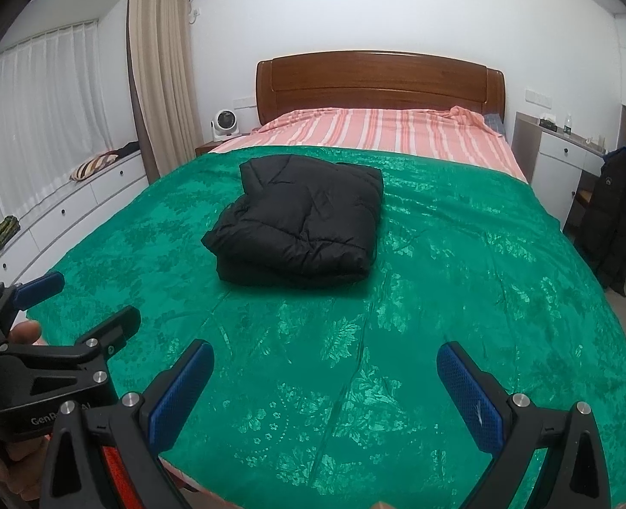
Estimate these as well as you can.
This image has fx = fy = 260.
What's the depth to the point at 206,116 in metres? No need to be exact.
2.2 m
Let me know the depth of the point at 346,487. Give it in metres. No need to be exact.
0.2 m
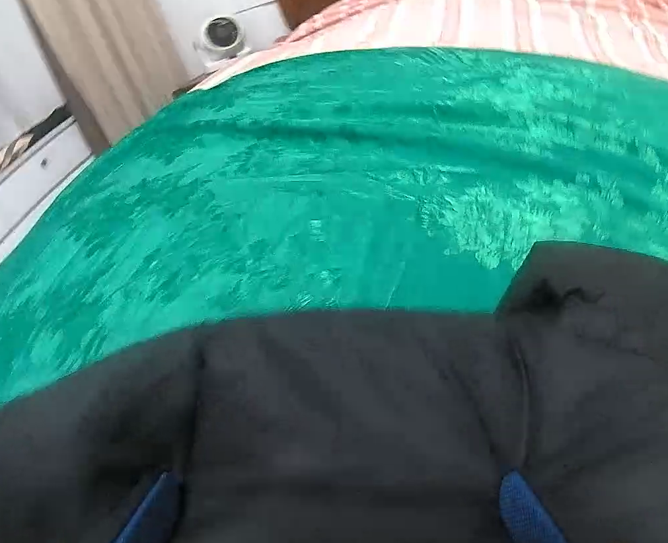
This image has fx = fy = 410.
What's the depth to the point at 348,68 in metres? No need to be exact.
0.7 m
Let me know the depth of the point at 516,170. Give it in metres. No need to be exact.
0.3 m
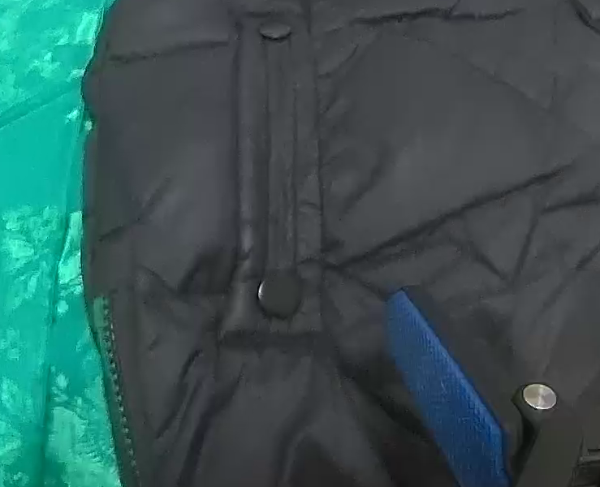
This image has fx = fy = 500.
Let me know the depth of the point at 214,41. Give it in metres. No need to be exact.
0.2 m
